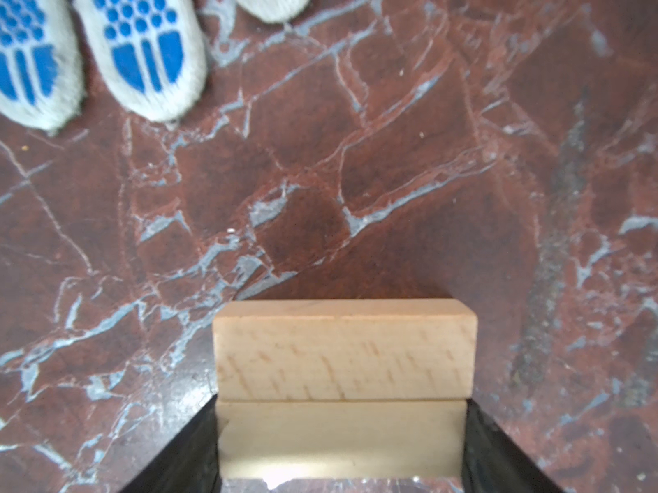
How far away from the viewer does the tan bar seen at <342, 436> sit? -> 8.1 cm.
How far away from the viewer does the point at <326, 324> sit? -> 7.7 cm.
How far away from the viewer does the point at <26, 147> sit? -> 8.8 cm.
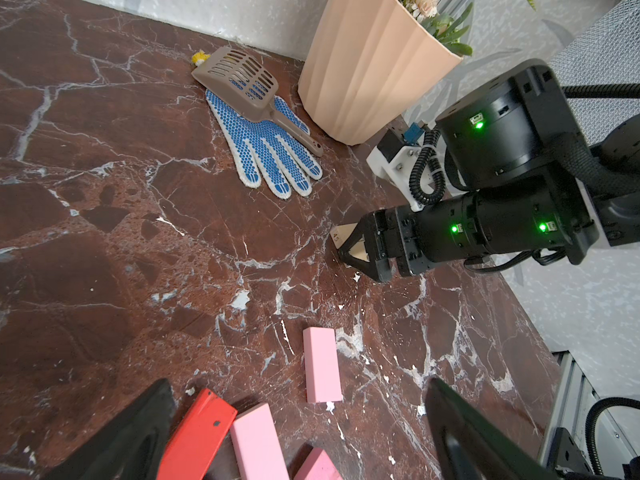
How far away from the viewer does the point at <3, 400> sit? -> 14.0 cm.
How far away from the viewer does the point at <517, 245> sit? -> 22.0 cm.
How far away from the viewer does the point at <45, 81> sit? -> 22.6 cm.
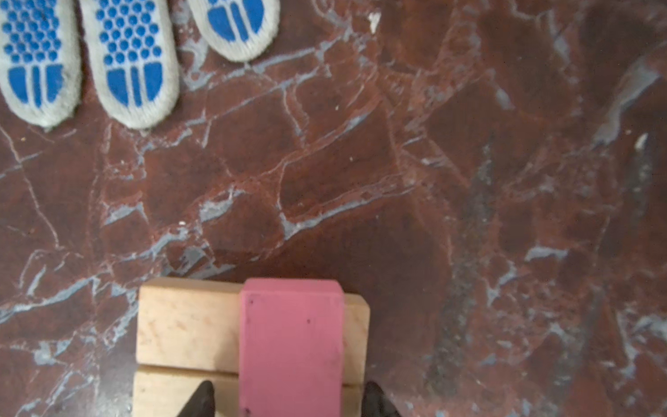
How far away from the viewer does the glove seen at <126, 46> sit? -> 9.6 cm.
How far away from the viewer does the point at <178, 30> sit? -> 10.3 cm.
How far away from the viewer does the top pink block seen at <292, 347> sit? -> 8.0 cm.
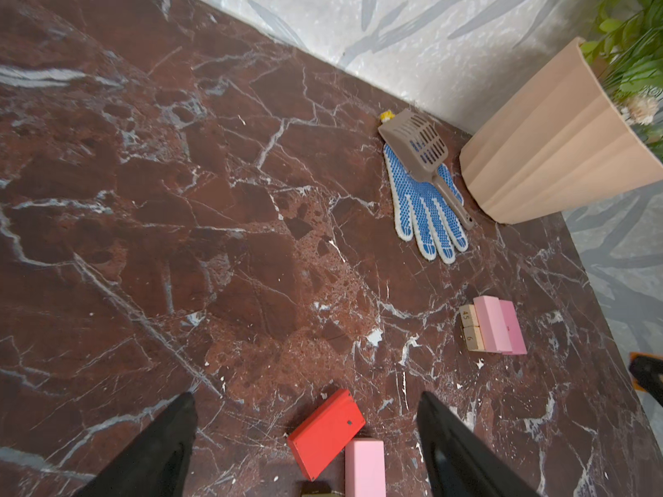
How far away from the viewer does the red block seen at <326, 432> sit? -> 21.6 cm.
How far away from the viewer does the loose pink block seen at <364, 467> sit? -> 22.2 cm.
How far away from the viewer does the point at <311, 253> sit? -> 28.4 cm.
